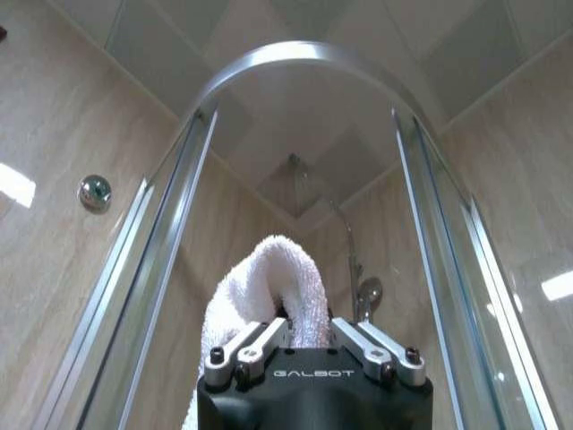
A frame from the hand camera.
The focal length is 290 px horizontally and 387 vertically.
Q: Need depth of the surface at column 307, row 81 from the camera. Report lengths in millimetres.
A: 1137
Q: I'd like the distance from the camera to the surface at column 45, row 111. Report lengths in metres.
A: 0.954
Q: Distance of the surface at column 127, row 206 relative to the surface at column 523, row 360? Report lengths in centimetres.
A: 123.8
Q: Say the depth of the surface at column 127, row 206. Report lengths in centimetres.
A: 103.5
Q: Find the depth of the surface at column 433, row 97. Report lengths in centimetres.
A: 116.3
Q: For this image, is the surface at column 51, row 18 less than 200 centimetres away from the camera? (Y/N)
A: Y
